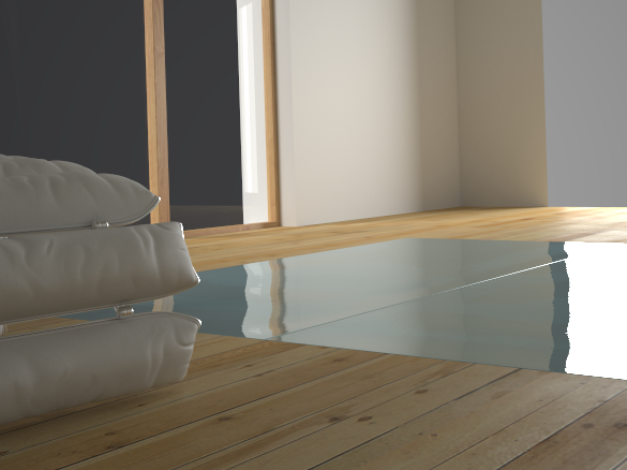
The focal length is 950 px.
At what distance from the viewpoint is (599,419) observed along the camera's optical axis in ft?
4.75

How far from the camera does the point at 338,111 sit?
243 inches

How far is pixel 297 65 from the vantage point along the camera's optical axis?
5824mm

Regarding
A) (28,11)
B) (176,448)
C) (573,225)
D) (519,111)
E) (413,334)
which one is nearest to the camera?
(176,448)

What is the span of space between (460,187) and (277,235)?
2.70 meters

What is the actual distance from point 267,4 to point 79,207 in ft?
14.3

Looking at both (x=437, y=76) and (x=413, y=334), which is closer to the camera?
(x=413, y=334)

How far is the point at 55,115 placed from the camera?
15.0ft

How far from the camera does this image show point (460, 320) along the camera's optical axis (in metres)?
2.34

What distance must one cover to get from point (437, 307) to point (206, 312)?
2.05ft

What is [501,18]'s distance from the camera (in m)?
7.16

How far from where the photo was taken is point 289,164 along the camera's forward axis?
5.84 metres

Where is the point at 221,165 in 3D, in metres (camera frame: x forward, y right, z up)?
(5.52, -0.53, 0.40)

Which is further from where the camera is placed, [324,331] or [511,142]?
[511,142]

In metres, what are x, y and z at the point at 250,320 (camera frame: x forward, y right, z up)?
(2.46, -0.16, -0.22)

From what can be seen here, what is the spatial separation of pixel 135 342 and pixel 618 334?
1.08m

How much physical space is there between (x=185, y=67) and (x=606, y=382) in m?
3.98

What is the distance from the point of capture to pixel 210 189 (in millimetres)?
5458

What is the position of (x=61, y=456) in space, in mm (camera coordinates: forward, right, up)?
(1371, -352, -308)

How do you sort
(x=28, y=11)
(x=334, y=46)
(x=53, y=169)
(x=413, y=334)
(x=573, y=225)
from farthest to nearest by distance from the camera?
1. (x=334, y=46)
2. (x=573, y=225)
3. (x=28, y=11)
4. (x=413, y=334)
5. (x=53, y=169)

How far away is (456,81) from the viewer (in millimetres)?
7433

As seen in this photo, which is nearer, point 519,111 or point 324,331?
point 324,331

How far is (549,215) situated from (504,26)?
1.79 meters
